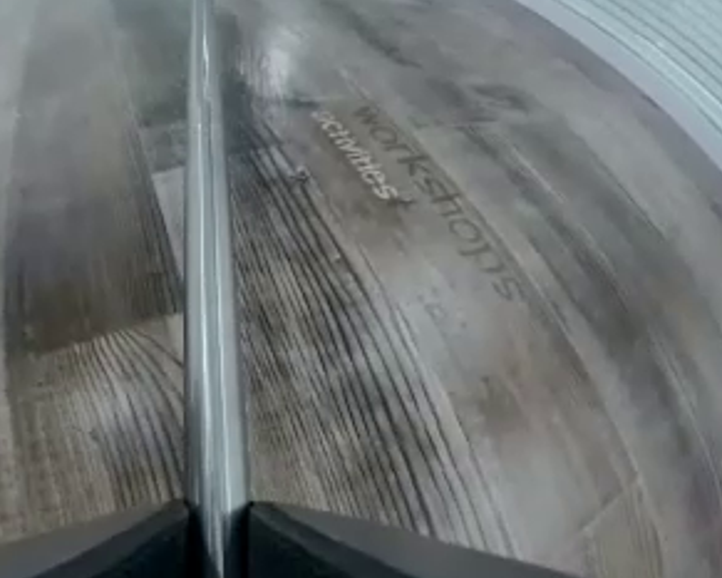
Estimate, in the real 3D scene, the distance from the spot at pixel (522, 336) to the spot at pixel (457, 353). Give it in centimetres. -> ~4.3 cm
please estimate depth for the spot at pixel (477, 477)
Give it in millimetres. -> ~160 mm
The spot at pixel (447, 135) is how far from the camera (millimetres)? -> ~296 mm
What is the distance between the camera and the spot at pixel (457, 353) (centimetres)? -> ~19.0 cm
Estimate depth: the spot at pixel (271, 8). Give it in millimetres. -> ~398 mm
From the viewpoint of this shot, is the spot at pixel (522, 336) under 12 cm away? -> no
